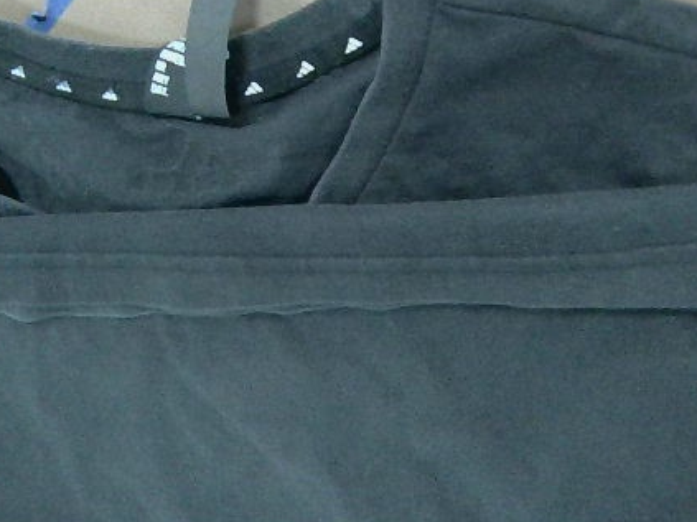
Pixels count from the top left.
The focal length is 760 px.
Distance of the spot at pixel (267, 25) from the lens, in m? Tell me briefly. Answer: 0.257 meters from the camera.
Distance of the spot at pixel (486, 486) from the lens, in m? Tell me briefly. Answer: 0.260 meters from the camera.
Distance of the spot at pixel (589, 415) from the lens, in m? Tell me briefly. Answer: 0.253 meters from the camera.
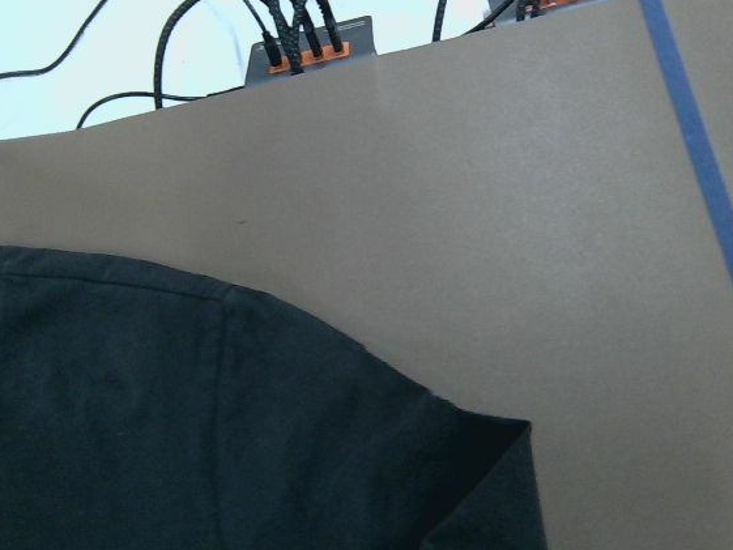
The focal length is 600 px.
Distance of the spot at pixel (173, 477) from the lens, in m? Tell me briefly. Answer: 0.272 meters from the camera.
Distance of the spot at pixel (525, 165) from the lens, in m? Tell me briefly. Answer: 0.286 meters from the camera.
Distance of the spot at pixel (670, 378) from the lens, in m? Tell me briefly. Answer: 0.241 meters from the camera.
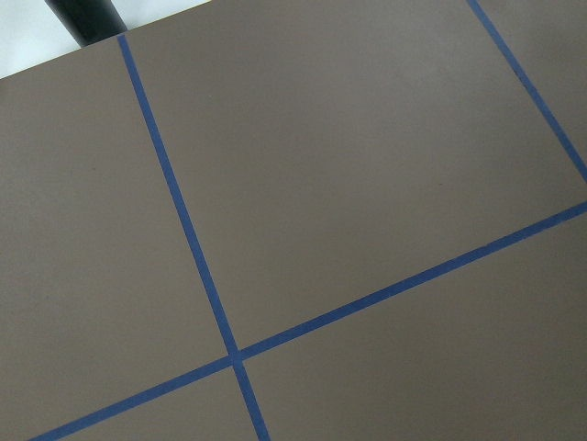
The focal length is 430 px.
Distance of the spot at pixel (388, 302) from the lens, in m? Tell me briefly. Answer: 0.417 meters from the camera.
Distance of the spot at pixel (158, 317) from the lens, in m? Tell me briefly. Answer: 0.422 meters from the camera.
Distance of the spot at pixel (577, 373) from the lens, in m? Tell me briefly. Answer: 0.393 meters from the camera.
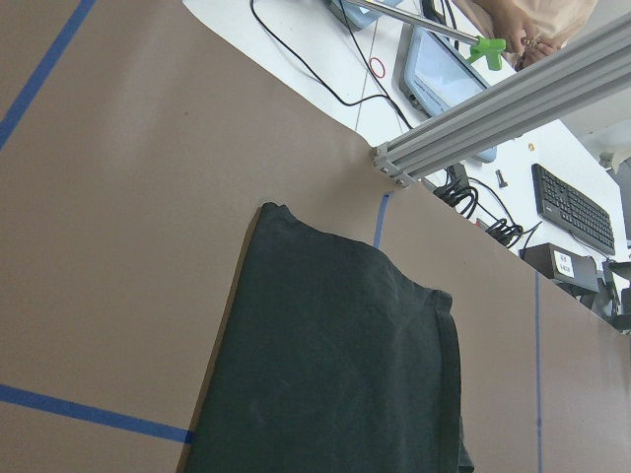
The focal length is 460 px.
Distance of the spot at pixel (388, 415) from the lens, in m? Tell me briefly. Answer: 0.525 meters from the camera.
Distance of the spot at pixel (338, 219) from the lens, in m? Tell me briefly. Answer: 0.559 meters from the camera.
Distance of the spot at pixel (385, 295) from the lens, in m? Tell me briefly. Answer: 0.570 meters from the camera.
